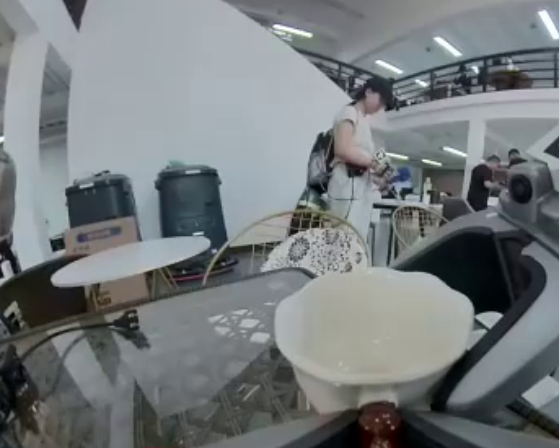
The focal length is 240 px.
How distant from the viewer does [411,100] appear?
15.388 feet

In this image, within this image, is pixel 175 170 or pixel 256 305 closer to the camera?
pixel 256 305

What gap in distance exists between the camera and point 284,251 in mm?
906

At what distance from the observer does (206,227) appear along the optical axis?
7.973 ft

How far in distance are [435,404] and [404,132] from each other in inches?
231.54

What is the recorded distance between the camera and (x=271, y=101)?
3.04 metres

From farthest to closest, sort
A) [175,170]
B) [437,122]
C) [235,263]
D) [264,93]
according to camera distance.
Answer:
[437,122] > [264,93] > [235,263] > [175,170]

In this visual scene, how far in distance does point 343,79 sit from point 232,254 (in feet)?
12.58

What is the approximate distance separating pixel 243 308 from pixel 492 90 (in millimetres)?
5138

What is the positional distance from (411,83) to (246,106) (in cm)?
381.1

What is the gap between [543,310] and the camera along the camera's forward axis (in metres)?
0.05

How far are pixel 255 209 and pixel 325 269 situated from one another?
7.574ft

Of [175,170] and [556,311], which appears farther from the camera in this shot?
[175,170]

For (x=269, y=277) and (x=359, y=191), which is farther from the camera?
(x=359, y=191)

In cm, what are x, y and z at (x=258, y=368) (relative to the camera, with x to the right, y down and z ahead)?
(-3.0, 14.3, 22.9)

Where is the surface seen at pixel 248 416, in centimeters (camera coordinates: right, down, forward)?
(-3.7, 15.2, 17.1)

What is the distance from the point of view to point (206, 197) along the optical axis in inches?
95.76

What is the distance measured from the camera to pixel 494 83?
3.10 meters

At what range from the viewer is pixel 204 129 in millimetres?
2817

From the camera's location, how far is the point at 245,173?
2988mm

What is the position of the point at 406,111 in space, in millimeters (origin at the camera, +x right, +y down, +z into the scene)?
(2408, -2475, 4626)

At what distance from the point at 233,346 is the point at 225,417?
103 mm

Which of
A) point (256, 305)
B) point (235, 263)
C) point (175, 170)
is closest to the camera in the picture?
point (256, 305)
